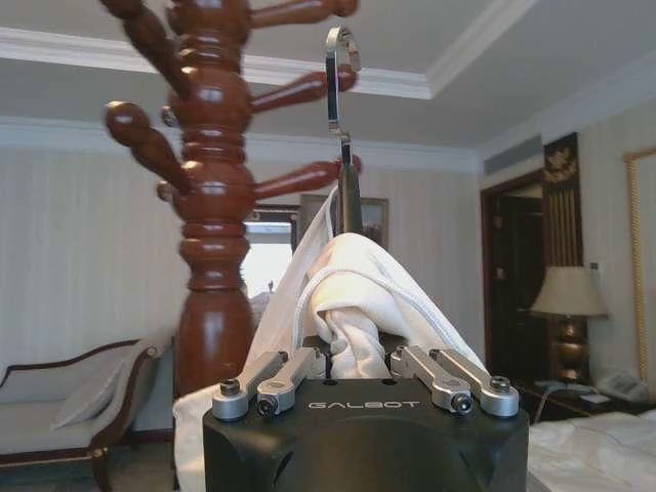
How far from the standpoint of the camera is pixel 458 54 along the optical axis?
7.855 ft

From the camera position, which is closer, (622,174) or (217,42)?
(217,42)

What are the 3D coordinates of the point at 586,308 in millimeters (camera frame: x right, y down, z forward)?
(1546, 342, 2413)

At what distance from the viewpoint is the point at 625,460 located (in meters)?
1.357

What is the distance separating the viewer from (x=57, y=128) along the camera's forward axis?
315.2cm

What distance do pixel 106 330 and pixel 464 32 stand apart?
127.24 inches

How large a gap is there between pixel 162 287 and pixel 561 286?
2889 millimetres

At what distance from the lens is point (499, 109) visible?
3.027m

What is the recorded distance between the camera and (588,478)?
52.31 inches

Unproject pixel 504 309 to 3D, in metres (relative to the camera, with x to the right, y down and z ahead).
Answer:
(1.629, 0.538, 3.750)

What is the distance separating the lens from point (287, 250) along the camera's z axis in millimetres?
3459

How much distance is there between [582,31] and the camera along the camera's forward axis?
2.075m

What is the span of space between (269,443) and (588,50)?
2.856 m

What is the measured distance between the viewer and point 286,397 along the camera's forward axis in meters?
0.117

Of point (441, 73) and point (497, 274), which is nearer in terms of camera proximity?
point (441, 73)

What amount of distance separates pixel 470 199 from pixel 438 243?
573 millimetres

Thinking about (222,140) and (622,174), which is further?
(622,174)
